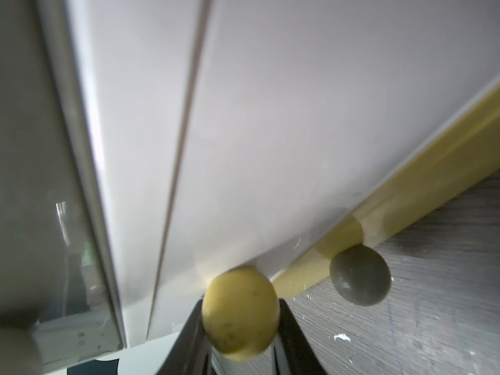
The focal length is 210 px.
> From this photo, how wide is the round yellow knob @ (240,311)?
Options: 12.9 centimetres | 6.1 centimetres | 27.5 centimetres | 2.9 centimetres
2.9 centimetres
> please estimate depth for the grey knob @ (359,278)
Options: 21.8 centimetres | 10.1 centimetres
10.1 centimetres
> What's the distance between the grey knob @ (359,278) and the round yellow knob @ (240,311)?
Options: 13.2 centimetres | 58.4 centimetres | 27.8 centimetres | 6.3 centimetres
6.3 centimetres
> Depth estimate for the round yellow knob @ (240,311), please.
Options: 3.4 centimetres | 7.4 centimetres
7.4 centimetres
